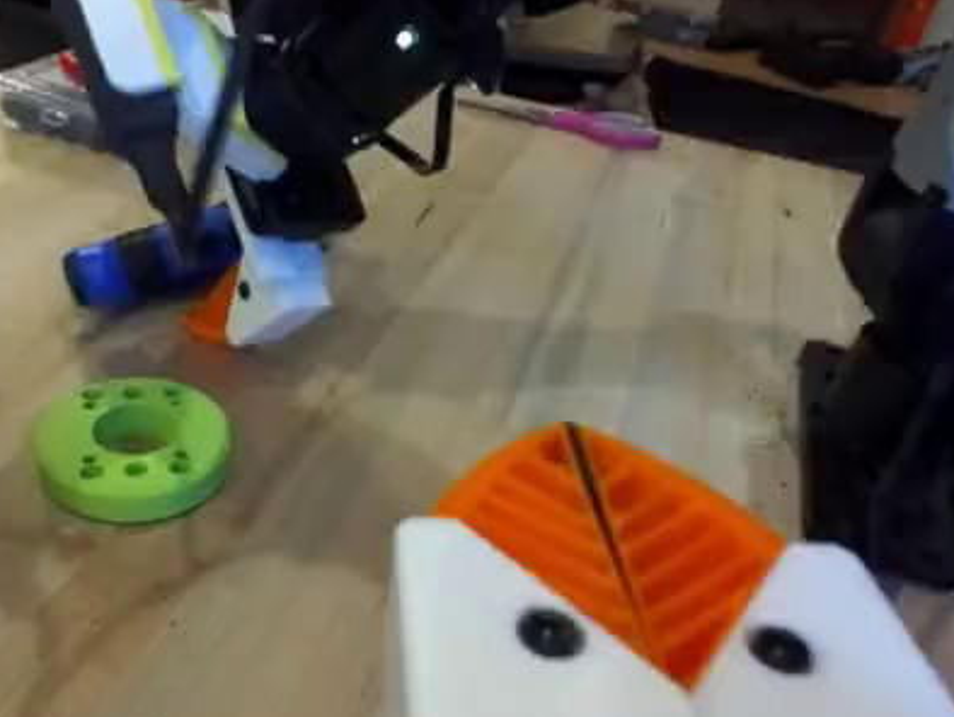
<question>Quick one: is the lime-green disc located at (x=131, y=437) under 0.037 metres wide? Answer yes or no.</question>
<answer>No</answer>
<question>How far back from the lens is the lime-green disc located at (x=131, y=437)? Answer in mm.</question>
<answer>The range from the camera to the lime-green disc located at (x=131, y=437) is 426 millimetres.</answer>
